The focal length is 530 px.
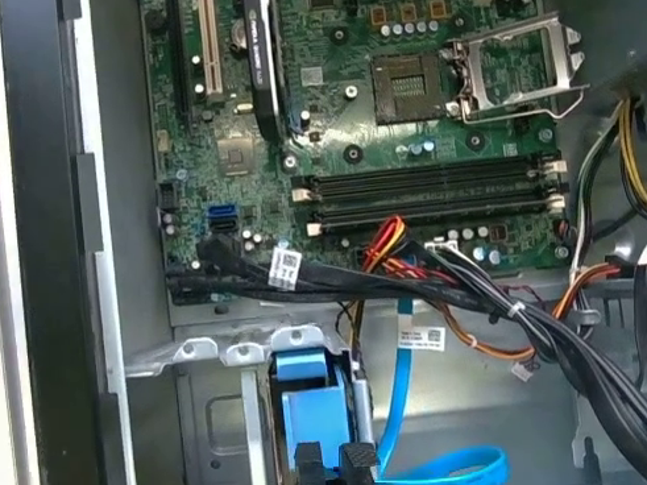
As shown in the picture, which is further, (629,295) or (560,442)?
(560,442)

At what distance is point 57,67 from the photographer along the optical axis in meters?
0.161

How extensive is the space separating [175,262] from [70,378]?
0.154 metres

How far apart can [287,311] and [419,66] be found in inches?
6.73

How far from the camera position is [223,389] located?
1.049 ft

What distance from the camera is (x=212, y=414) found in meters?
0.318

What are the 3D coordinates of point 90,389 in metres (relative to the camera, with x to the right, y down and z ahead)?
(-0.071, 0.044, 0.153)

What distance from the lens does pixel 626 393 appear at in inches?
9.03

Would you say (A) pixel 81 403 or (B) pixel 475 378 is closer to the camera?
(A) pixel 81 403

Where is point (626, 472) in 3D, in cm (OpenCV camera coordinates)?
(17.0, 12.9, 29.3)

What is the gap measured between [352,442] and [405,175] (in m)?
0.190

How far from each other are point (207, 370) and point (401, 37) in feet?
0.784

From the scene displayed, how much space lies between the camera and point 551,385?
33.1 cm

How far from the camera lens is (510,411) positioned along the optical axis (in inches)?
12.95

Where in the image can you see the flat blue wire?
(451,475)

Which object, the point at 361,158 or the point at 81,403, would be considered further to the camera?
the point at 361,158

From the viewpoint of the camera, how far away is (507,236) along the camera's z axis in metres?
0.319

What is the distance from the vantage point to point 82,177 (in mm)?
163
